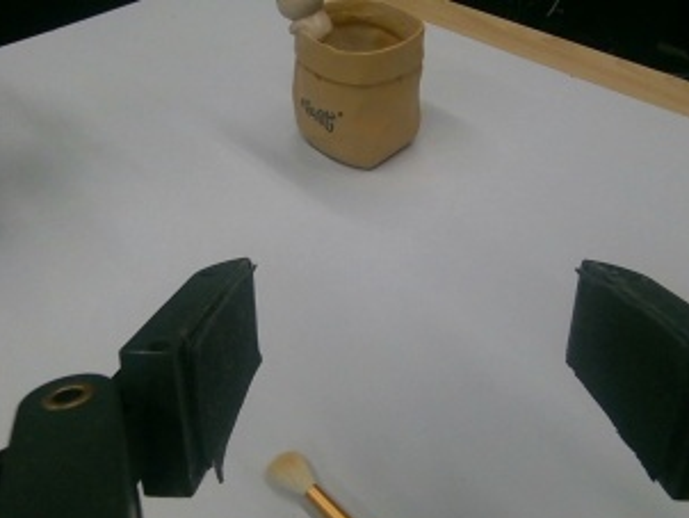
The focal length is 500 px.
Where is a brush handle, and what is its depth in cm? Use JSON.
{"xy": [341, 516], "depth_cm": 18.1}
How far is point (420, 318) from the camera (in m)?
0.242
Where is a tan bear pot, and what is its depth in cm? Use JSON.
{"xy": [359, 67], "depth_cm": 26.5}
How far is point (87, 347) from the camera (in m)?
0.233
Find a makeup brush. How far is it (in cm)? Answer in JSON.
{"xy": [288, 468], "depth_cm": 19.4}
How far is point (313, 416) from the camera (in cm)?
21.0
